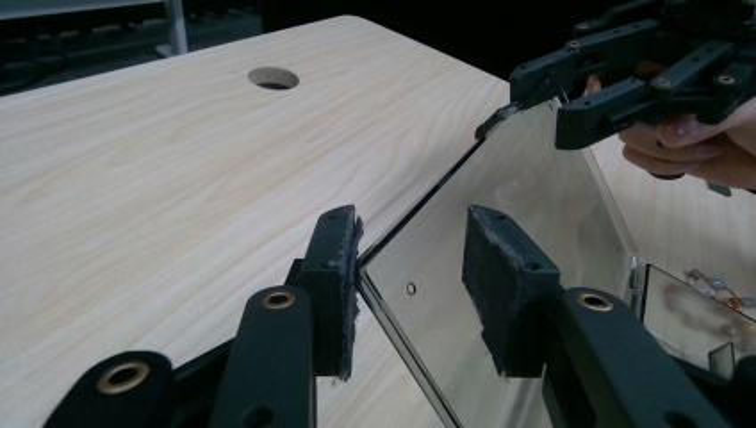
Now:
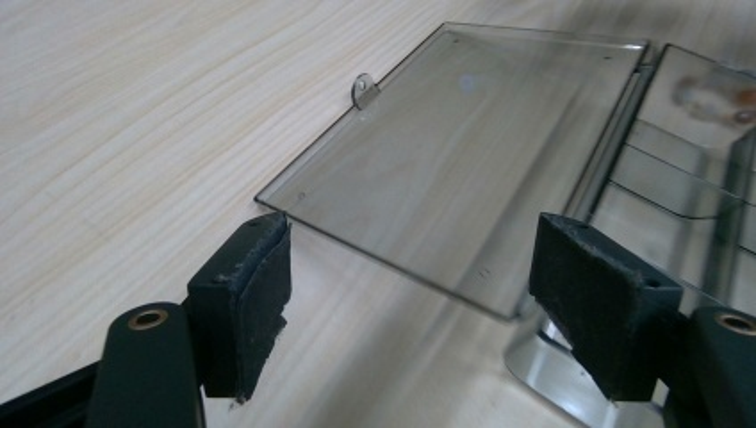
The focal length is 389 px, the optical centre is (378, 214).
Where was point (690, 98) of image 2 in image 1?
[681, 308]
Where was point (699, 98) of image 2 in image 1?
[689, 309]
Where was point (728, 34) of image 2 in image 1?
[688, 239]
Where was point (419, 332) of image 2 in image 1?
out of view
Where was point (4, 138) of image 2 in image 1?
[0, 342]
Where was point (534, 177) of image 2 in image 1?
hidden
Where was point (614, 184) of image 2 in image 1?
hidden
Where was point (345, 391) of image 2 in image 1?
out of view
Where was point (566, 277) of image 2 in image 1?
on the gripper
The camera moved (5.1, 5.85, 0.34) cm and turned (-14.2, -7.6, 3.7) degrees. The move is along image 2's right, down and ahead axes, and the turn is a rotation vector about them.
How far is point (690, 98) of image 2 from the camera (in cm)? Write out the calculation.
Match in image 1: (681, 308)
Lens distortion: small
With the camera's turn undone = (681, 308) rotated by (14.2, 7.6, -3.7) degrees = (768, 192)
Disparity in y = 192 − 98 = 94 px
Pixels from centre = 192 − 214 = -22 px
Depth = (focal length × move down − pixels from centre × move ahead) ÷ disparity = (389 × 5.85 − (-22) × 0.34) ÷ 94 = (2275.65 − (-7.48)) ÷ 94 = 2283.13 ÷ 94 = 24.3 cm
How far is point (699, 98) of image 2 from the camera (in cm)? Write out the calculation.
Match in image 1: (689, 309)
Lens distortion: small
With the camera's turn undone = (689, 309) rotated by (14.2, 7.6, -3.7) degrees = (778, 192)
Disparity in y = 192 − 98 = 94 px
Pixels from centre = 192 − 214 = -22 px
Depth = (focal length × move down − pixels from centre × move ahead) ÷ disparity = (389 × 5.85 − (-22) × 0.34) ÷ 94 = (2275.65 − (-7.48)) ÷ 94 = 2283.13 ÷ 94 = 24.3 cm
